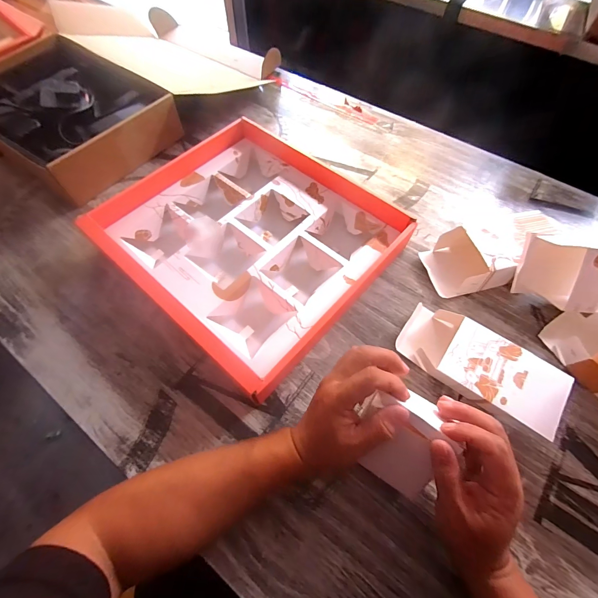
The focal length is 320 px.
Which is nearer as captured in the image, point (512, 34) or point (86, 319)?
point (86, 319)

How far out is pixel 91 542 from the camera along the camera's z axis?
0.264 metres

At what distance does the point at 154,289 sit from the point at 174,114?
40.4 centimetres

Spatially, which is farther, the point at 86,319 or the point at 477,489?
the point at 86,319

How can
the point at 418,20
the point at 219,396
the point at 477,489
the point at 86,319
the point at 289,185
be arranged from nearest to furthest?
the point at 477,489 → the point at 219,396 → the point at 86,319 → the point at 289,185 → the point at 418,20

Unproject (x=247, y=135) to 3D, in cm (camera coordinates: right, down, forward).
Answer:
(-9.2, -29.5, 58.3)

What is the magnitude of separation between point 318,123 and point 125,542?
74.3cm

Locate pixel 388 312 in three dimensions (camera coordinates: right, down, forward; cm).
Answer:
(13.0, 2.0, 47.2)

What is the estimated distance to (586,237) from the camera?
54.2 cm

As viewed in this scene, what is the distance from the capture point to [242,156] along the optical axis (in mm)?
587

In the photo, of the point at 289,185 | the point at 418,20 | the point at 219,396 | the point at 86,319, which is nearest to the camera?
the point at 219,396

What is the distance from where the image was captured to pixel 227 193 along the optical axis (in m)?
0.548

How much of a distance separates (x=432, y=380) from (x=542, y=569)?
0.685 feet

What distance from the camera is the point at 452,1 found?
2.553 feet

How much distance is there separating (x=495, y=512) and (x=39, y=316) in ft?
1.958

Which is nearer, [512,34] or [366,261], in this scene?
[366,261]

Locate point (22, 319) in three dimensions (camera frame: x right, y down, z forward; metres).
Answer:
(-0.399, 0.030, 0.467)

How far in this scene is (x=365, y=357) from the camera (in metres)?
0.326

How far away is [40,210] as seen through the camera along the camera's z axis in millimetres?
562

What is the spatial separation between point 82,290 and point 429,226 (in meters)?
0.561

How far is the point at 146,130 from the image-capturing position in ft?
1.942

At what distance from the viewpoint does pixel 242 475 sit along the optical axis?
32.0 centimetres

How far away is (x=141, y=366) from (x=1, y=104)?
0.636 m
